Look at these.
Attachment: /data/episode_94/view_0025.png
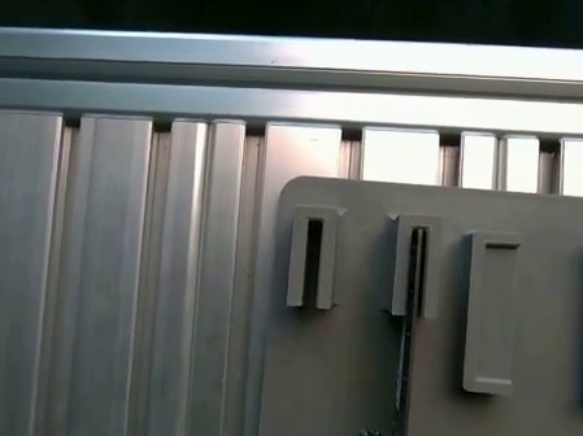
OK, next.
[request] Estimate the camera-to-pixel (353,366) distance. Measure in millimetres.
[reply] Roughly 194 mm.
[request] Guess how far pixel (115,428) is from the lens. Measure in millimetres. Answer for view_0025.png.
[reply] Roughly 204 mm.
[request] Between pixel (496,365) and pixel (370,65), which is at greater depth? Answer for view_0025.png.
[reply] Pixel (370,65).
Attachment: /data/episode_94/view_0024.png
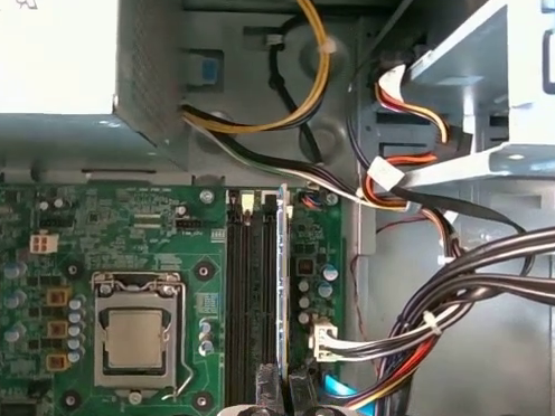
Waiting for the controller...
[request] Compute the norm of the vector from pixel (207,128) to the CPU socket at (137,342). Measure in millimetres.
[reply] Roughly 126 mm.
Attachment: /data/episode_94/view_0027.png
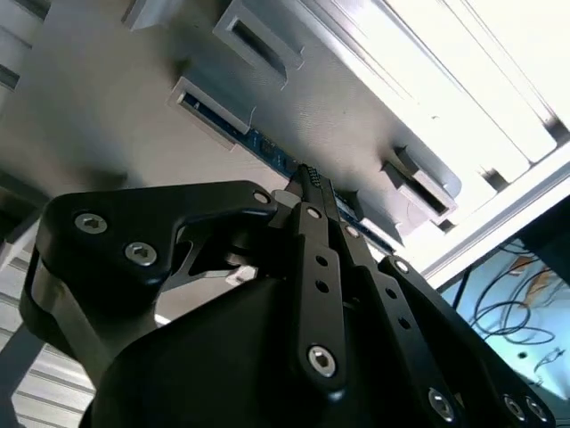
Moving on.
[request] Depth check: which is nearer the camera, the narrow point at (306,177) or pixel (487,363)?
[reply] Pixel (487,363).
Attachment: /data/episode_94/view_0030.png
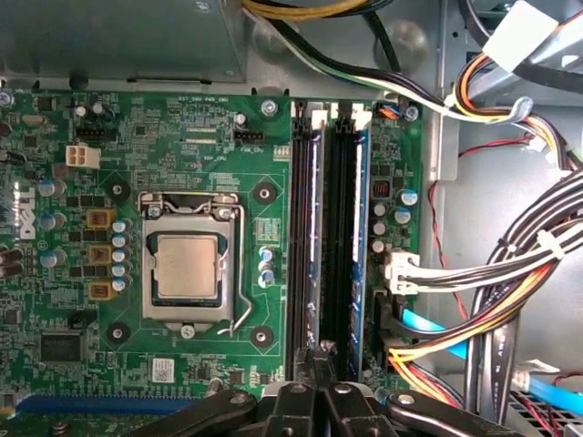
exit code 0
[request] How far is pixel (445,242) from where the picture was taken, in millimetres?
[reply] Roughly 205 mm.
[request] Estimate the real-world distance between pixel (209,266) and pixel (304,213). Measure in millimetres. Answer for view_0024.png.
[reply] Roughly 64 mm.
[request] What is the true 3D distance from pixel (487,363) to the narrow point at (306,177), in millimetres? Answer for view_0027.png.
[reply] Roughly 94 mm.
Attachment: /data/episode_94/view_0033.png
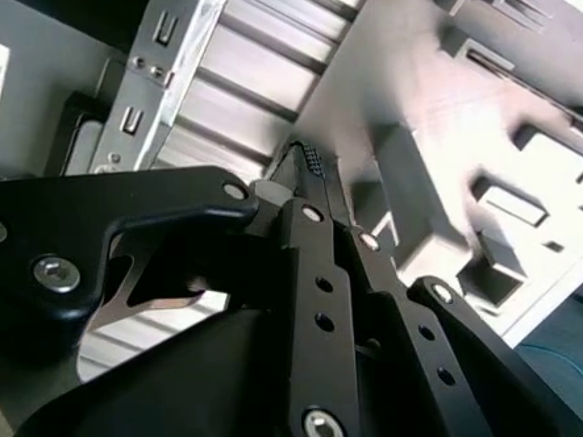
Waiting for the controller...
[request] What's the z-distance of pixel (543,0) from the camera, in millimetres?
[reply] Roughly 322 mm.
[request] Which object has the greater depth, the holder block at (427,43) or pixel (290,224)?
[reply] The holder block at (427,43).
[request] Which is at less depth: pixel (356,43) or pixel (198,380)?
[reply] Pixel (198,380).
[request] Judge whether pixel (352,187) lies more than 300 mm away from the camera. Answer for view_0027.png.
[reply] No.
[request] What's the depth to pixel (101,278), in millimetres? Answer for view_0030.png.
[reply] Roughly 185 mm.
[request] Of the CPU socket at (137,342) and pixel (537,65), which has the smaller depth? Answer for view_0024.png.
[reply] Pixel (537,65).
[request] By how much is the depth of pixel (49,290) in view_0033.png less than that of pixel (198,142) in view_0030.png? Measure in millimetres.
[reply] 113 mm.
